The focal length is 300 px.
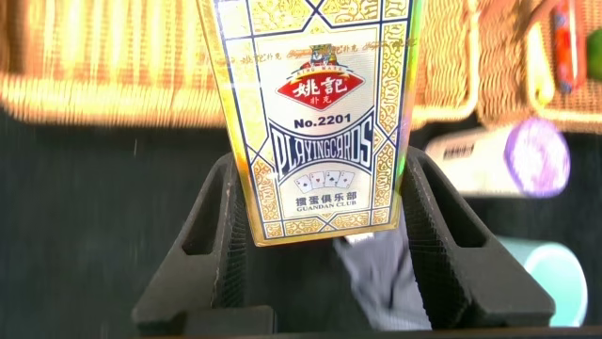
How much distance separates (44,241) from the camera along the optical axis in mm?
233

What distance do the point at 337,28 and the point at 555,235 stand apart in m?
0.477

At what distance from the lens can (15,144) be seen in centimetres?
23.2

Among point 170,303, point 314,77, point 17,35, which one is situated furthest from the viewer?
point 17,35

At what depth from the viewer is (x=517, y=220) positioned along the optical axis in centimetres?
37.7

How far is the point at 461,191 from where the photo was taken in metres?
0.310

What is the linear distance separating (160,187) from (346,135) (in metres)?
0.216

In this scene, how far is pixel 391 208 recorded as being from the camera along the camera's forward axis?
0.362 feet

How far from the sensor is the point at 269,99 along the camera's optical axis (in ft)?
0.282

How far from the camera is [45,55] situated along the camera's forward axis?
23.7cm

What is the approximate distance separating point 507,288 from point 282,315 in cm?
25.2

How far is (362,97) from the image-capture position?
0.087m

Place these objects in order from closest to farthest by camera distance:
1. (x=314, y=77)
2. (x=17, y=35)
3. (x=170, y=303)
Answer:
(x=170, y=303), (x=314, y=77), (x=17, y=35)

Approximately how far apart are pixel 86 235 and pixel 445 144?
1.117ft

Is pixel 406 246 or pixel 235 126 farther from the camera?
pixel 406 246

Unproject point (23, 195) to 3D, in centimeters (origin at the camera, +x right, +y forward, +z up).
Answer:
(-20.8, 23.1, -2.1)

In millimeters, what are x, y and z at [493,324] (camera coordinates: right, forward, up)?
(40, 61, -32)

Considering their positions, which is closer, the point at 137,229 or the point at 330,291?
the point at 137,229

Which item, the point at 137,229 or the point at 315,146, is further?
the point at 137,229

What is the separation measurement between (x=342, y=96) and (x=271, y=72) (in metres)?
0.021

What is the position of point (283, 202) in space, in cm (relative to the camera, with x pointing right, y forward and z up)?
(-0.4, 10.6, -1.2)

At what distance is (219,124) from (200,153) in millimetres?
31

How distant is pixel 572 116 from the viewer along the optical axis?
32.0cm
